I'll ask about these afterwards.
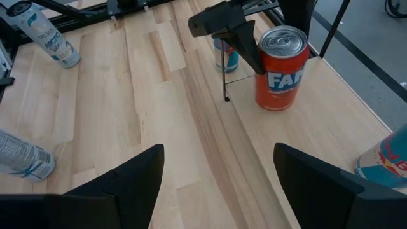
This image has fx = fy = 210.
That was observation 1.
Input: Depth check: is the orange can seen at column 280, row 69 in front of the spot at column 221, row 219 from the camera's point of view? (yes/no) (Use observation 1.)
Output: yes
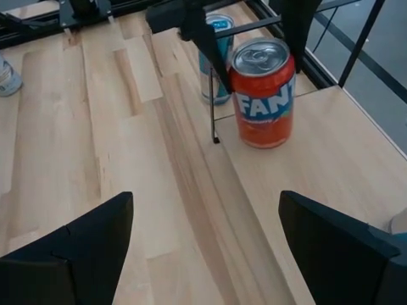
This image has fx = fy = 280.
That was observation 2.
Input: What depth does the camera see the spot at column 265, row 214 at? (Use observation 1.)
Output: 30.6 centimeters
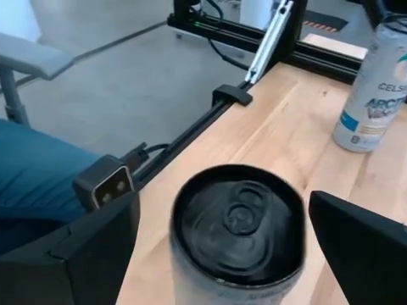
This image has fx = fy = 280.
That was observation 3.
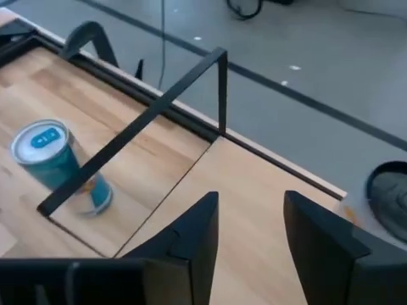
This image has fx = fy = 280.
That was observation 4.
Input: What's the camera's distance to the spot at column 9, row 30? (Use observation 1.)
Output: 59.7 centimeters
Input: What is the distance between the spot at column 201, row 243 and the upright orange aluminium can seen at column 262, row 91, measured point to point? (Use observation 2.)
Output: 20.0 centimeters
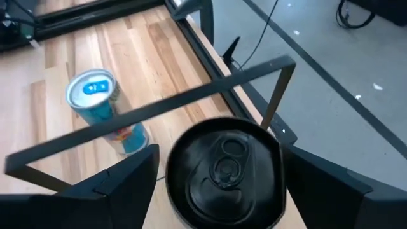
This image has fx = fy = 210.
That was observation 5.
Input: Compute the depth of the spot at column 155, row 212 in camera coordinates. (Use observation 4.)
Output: 32.0 centimeters
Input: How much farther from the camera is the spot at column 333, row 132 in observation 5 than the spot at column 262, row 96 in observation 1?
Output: 88.4 centimeters
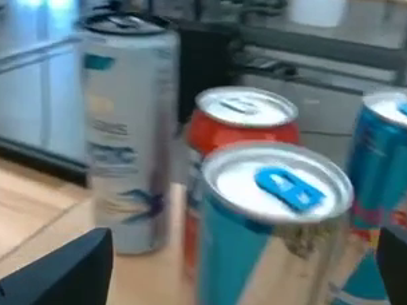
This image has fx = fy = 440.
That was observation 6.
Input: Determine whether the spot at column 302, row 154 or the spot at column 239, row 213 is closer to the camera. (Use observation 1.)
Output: the spot at column 302, row 154
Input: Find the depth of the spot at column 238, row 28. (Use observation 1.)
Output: 21.3 centimeters
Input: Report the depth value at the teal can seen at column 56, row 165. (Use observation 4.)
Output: 27.2 centimeters
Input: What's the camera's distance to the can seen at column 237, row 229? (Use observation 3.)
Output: 10.3 centimeters
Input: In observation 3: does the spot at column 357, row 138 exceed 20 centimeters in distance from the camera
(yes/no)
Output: yes
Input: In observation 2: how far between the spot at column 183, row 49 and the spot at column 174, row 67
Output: 5.7 centimeters
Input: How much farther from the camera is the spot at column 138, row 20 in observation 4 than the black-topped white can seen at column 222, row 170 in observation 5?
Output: 205.6 centimeters
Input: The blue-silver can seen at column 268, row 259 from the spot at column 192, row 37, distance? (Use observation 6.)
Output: 238.1 centimeters
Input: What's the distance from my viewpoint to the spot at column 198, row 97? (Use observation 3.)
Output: 186.9 centimeters
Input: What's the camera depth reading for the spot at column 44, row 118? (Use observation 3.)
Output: 163.7 centimeters
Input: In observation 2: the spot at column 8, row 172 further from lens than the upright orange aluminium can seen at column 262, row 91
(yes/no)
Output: yes
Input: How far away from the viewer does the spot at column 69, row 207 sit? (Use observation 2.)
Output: 38.0 centimeters
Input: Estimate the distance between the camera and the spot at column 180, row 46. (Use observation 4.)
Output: 193.8 centimeters
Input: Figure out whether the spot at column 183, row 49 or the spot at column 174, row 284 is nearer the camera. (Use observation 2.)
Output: the spot at column 174, row 284
